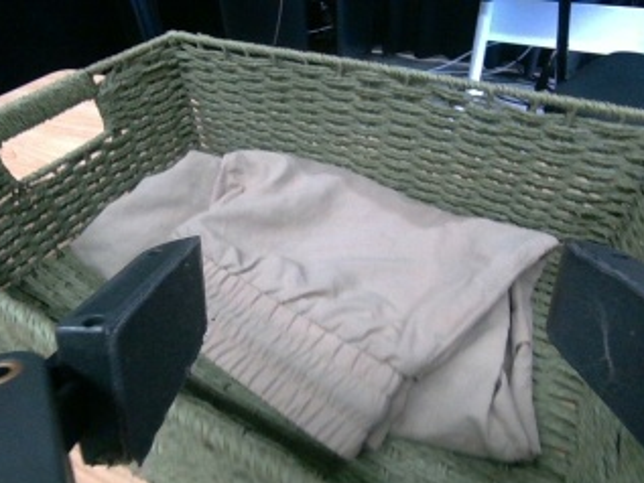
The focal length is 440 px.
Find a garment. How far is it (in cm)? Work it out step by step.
Position in the image: (360, 252)
Opposite edges: (85, 231), (531, 372)
Apparent size = sqrt((531 - 85)**2 + (372 - 231)**2) = 468 px
Real size ~ 30.5 cm
Distance from the camera = focal length * real size / apparent size = 440 * 30.5 / 468 = 28.7 cm
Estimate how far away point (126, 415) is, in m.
0.065
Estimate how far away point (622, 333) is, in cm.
7.0
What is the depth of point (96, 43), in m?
1.341
